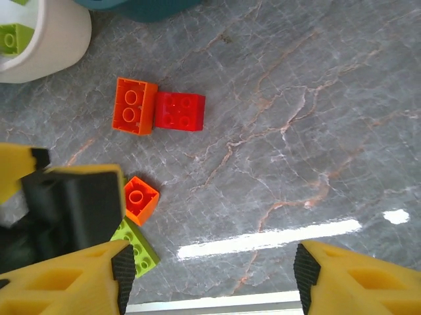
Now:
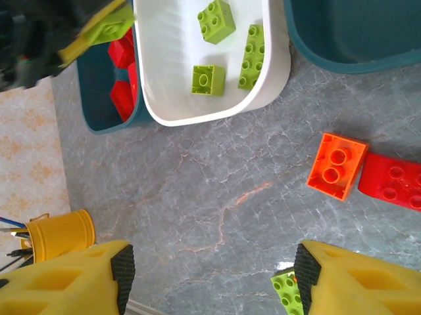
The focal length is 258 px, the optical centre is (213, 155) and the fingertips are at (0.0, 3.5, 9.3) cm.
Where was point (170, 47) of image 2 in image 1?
out of view
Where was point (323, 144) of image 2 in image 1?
[118, 87]
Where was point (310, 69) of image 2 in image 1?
[109, 26]
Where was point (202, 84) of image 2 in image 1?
[9, 44]
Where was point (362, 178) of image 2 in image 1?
[155, 114]
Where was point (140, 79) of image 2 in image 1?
out of view
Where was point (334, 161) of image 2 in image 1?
[129, 101]
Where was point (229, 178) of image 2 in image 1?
[57, 143]
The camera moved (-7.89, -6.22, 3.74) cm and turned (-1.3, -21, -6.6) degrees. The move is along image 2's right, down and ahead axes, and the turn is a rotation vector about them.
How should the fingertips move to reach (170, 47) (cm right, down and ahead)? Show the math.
Same point in image 1: out of view, so can't triangulate
Estimated depth ~ 29.9 cm
Right of the camera = (x - centre x) * depth / focal length = (170 - 213) * 29.9 / 258 = -5.0 cm
Down from the camera = (y - centre y) * depth / focal length = (47 - 155) * 29.9 / 258 = -12.5 cm
From the fingertips = (right, down, depth) - fingertips = (-5.0, -12.5, 29.9) - (0.0, 3.5, 9.3) = (-5.0, -16.0, 20.6) cm
Between the fingers? no
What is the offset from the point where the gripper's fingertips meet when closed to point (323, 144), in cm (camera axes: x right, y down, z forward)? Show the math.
Same point in image 1: (118, 87)
Lens distortion: small
Corrected for the turn = (118, 87) rotated by (1.3, 21, 6.6) degrees = (224, 80)
Disparity in x = 224 - 323 = -99 px
Pixels from centre = 224 - 213 = 11 px
Depth = (focal length * move right - pixels from centre * move ahead) / disparity = (258 * (-7.89) - 11 * 3.74) / (-99) = (-2035.62 - 41.14) / (-99) = -2076.76 / (-99) = 21.0 cm
Right of the camera = (x - centre x) * depth / focal length = (323 - 213) * 21.0 / 258 = 9.0 cm
Down from the camera = (y - centre y) * depth / focal length = (144 - 155) * 21.0 / 258 = -0.9 cm
From the fingertips = (right, down, depth) - fingertips = (9.0, -0.9, 21.0) - (0.0, 3.5, 9.3) = (9.0, -4.4, 11.7) cm
Between the fingers? no
